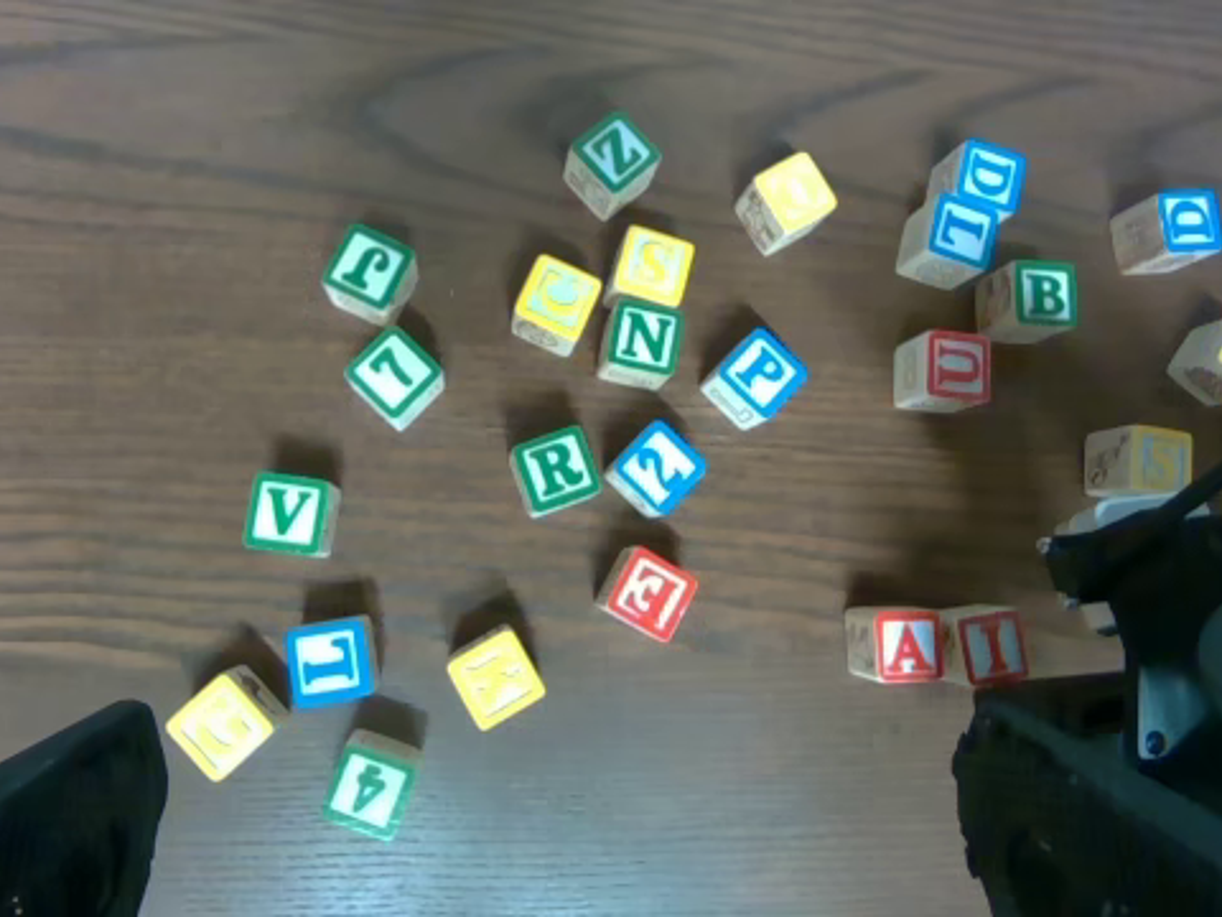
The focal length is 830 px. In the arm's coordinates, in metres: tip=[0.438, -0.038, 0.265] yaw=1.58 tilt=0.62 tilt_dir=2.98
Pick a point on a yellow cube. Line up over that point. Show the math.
Yellow cube: at (492, 673)
Spot straight below the gripper: (479, 637)
Gap right in the image: about 0.005 m
Gap up in the image: about -0.014 m
Image right, in the arm's axes = (cos(yaw), sin(yaw)) = (cos(1.58), sin(1.58)) = (-0.009, 1.000)
Image up, in the arm's axes = (-sin(yaw), cos(yaw)) = (-1.000, -0.009)
Move = gap right * image right + gap up * image up = 0.005 * (-0.009, 1.000) + (-0.014) * (-1.000, -0.009) = (0.014, 0.005) m
Goal = tip + move = (0.438, -0.038) + (0.014, 0.005) = (0.452, -0.033) m
Distance to move = sqrt(0.014^2 + 0.005^2) = 0.015 m
Lined up before moving (within 0.02 m)? 0.015 < 0.02, so yes
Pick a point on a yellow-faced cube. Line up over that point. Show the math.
Yellow-faced cube: at (556, 304)
Spot straight below the gripper: (479, 637)
Gap right in the image: about 0.029 m
Gap up in the image: about 0.139 m
Image right, in the arm's axes = (cos(yaw), sin(yaw)) = (cos(1.58), sin(1.58)) = (-0.009, 1.000)
Image up, in the arm's axes = (-sin(yaw), cos(yaw)) = (-1.000, -0.009)
Move = gap right * image right + gap up * image up = 0.029 * (-0.009, 1.000) + 0.139 * (-1.000, -0.009) = (-0.139, 0.028) m
Goal = tip + move = (0.438, -0.038) + (-0.139, 0.028) = (0.299, -0.010) m
Distance to move = sqrt((-0.139)^2 + 0.028^2) = 0.142 m
Lined up before moving (within 0.02 m)? 0.142 >= 0.02, so no
